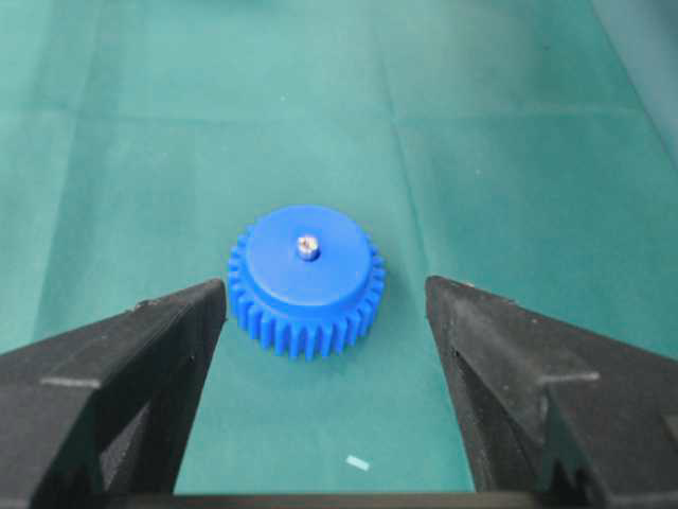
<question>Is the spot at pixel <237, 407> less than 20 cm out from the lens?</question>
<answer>No.</answer>
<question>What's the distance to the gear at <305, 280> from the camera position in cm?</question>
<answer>The distance between the lens and the gear at <305, 280> is 38.7 cm.</answer>
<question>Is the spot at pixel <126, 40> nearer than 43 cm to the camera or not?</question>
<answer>No.</answer>
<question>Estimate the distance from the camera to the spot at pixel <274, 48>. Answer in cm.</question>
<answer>From where the picture was taken, the spot at pixel <274, 48> is about 57.0 cm away.</answer>
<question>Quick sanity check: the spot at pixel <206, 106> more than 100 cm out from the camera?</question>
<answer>No.</answer>
